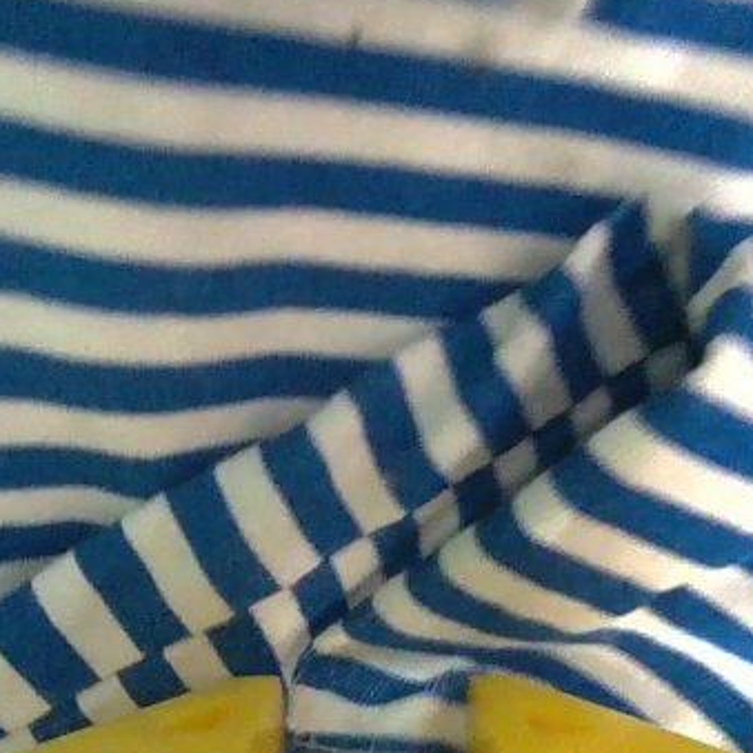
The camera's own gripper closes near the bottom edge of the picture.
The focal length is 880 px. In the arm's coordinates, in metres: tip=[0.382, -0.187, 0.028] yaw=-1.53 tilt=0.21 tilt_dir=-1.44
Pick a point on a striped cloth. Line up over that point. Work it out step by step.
Striped cloth: at (169, 296)
Where the gripper would land: (374, 724)
Offset right in the picture ≈ -0.017 m
Offset up in the picture ≈ 0.047 m
Picture right, in the arm's axes = (cos(yaw), sin(yaw)) = (cos(-1.53), sin(-1.53)) = (0.041, -0.999)
Picture up, in the arm's axes = (-sin(yaw), cos(yaw)) = (0.999, 0.041)
Move = offset right · picture right + offset up · picture up = -0.017 · (0.041, -0.999) + 0.047 · (0.999, 0.041) = (0.046, 0.019) m
Goal = tip + move = (0.382, -0.187) + (0.046, 0.019) = (0.428, -0.168) m
Length of the move = √(0.046² + 0.019²) = 0.050 m
Lined up before the move (within 0.02 m)? 0.050 ≥ 0.02, so no
